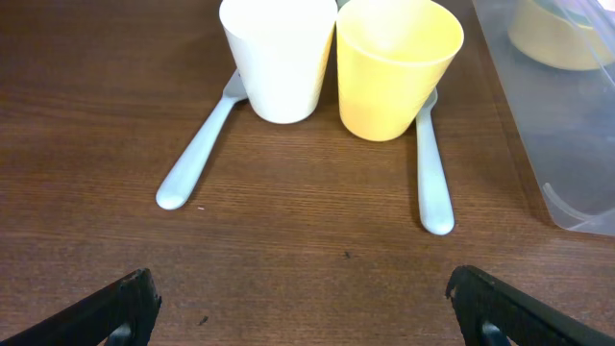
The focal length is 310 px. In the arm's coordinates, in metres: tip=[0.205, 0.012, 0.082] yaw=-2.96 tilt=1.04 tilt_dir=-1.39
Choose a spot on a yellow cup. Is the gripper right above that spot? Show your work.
Yellow cup: at (400, 35)
Going straight down, the gripper lands at: (305, 328)
Offset right in the image ≈ 0.065 m
Offset up in the image ≈ 0.182 m
Image right, in the arm's axes = (cos(yaw), sin(yaw)) = (cos(-2.96), sin(-2.96)) = (-0.984, -0.181)
Image up, in the arm's axes = (-sin(yaw), cos(yaw)) = (0.181, -0.984)
Move = offset right · image right + offset up · image up = 0.065 · (-0.984, -0.181) + 0.182 · (0.181, -0.984) = (-0.031, -0.191) m
New position = tip + move = (0.205, 0.012) + (-0.031, -0.191) = (0.174, -0.179) m
Length of the move = √((-0.031)² + (-0.191)²) = 0.193 m
Lined up (within 0.02 m)? 0.193 ≥ 0.02, so no
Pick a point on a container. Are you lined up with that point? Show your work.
Container: at (550, 37)
Going straight down, the gripper lands at: (305, 328)
Offset right in the image ≈ 0.210 m
Offset up in the image ≈ 0.226 m
Image right, in the arm's axes = (cos(yaw), sin(yaw)) = (cos(-2.96), sin(-2.96)) = (-0.984, -0.181)
Image up, in the arm's axes = (-sin(yaw), cos(yaw)) = (0.181, -0.984)
Move = offset right · image right + offset up · image up = 0.210 · (-0.984, -0.181) + 0.226 · (0.181, -0.984) = (-0.166, -0.260) m
New position = tip + move = (0.205, 0.012) + (-0.166, -0.260) = (0.039, -0.248) m
Length of the move = √((-0.166)² + (-0.260)²) = 0.308 m
Lined up (within 0.02 m)? 0.308 ≥ 0.02, so no
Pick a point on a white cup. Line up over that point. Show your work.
White cup: at (284, 91)
Going straight down, the gripper lands at: (305, 328)
Offset right in the image ≈ -0.017 m
Offset up in the image ≈ 0.145 m
Image right, in the arm's axes = (cos(yaw), sin(yaw)) = (cos(-2.96), sin(-2.96)) = (-0.984, -0.181)
Image up, in the arm's axes = (-sin(yaw), cos(yaw)) = (0.181, -0.984)
Move = offset right · image right + offset up · image up = -0.017 · (-0.984, -0.181) + 0.145 · (0.181, -0.984) = (0.043, -0.140) m
New position = tip + move = (0.205, 0.012) + (0.043, -0.140) = (0.248, -0.128) m
Length of the move = √(0.043² + (-0.140)²) = 0.146 m
Already lined up (within 0.02 m)? 0.146 ≥ 0.02, so no
